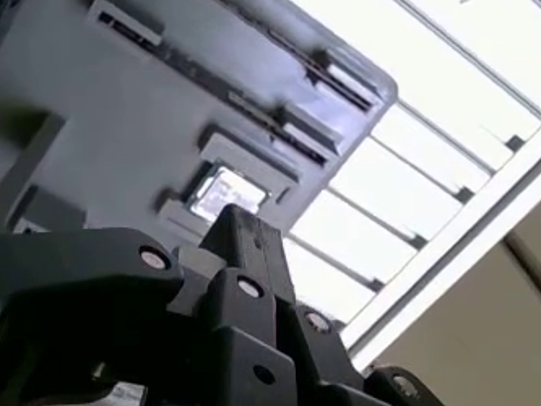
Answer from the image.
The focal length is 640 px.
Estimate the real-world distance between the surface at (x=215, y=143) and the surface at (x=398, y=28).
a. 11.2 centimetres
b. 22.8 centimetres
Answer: a.
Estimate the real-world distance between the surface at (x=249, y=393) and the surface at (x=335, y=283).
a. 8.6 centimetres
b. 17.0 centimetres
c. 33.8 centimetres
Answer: c.
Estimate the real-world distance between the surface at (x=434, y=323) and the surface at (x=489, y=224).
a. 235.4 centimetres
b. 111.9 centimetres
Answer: b.
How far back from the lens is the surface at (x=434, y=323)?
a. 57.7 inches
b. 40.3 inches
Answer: a.
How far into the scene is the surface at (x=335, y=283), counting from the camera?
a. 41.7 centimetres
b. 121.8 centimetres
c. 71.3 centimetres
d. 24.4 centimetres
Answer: a.
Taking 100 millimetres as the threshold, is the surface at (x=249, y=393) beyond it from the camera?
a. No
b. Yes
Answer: a.
